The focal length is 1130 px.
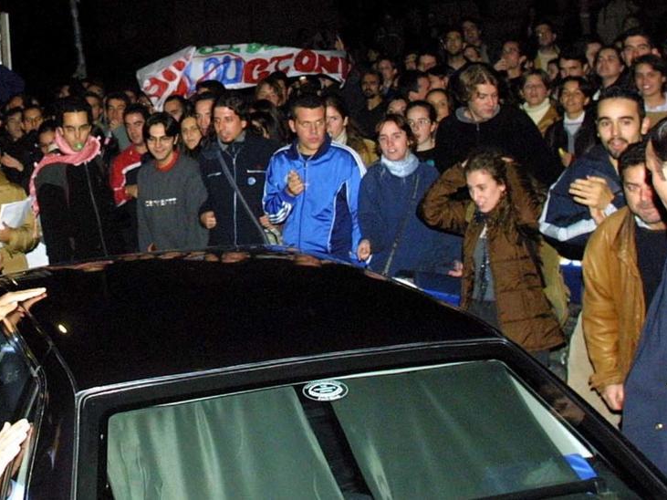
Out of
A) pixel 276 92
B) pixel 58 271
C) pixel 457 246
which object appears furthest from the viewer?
pixel 276 92

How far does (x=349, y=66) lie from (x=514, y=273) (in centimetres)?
872

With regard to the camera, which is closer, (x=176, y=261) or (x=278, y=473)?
(x=278, y=473)

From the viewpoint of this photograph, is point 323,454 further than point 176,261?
No

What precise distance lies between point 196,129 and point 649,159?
5.75 m

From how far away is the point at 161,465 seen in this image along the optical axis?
290 cm

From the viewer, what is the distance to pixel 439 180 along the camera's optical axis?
6.42m

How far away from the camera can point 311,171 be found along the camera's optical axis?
7087 millimetres

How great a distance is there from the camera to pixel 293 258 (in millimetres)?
4163

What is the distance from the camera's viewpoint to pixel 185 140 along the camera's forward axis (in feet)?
29.1

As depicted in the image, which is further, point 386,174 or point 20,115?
point 20,115

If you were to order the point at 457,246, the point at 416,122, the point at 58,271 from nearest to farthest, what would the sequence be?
the point at 58,271 < the point at 457,246 < the point at 416,122

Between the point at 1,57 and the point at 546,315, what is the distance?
37.8 feet

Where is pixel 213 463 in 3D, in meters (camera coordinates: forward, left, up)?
(2.94, 0.31, -0.56)

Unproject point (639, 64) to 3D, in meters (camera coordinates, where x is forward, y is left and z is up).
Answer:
(8.07, -2.13, 1.30)

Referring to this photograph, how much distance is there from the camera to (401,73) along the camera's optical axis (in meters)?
12.7

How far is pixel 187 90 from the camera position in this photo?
521 inches

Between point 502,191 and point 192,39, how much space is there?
48.6 feet

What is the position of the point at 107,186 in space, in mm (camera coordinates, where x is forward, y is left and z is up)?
(8118, 1637, 459)

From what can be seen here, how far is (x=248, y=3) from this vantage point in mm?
19649

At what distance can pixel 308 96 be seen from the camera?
285 inches

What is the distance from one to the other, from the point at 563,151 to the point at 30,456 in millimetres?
6597

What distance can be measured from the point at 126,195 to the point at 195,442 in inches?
248
